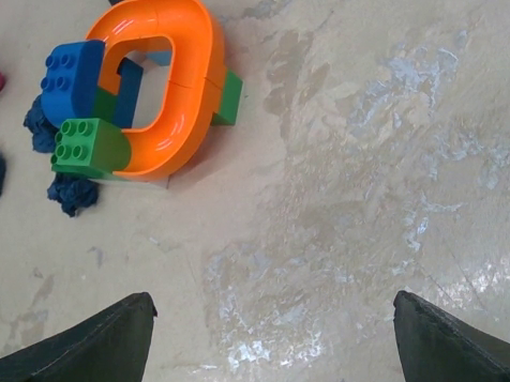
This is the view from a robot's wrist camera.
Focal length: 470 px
How wide do my fingers need to spread to hold the blue block @ (74,60)? The blue block @ (74,60): about 3.6 centimeters.
Estimate the actual length of the blue block @ (74,60). It's about 5.6 centimeters long.
How far is the green block @ (90,154) from me, looking through this camera? Roughly 29.2 centimeters.
